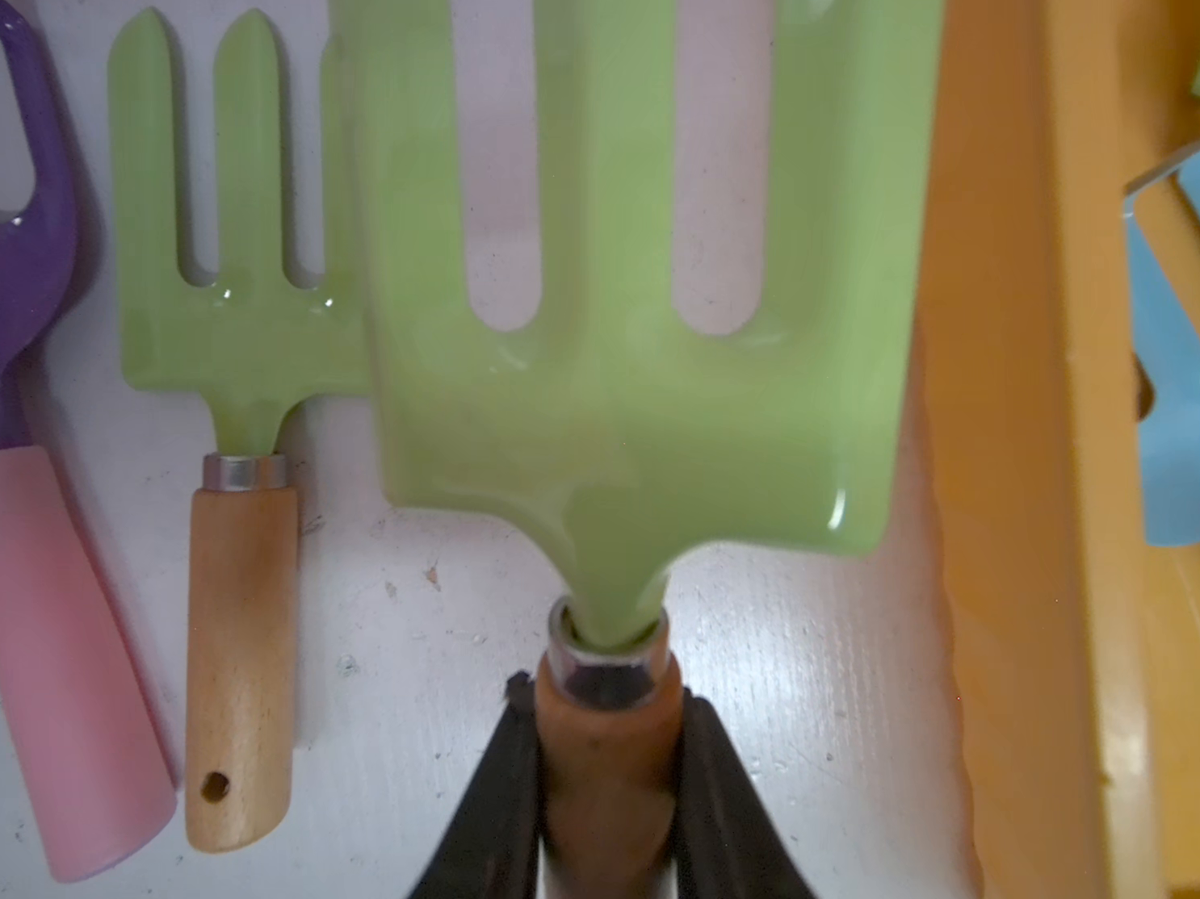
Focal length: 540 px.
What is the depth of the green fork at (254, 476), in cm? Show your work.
Real size: about 17.5 cm
Edge pixels: (214, 73), (288, 805)
Apparent size = sqrt((288 - 214)^2 + (805 - 73)^2) = 736 px
Distance = focal length * real size / apparent size = 540 * 17.5 / 736 = 12.8 cm
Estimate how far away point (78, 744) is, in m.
0.135
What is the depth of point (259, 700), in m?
0.131
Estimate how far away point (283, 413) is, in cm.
13.9
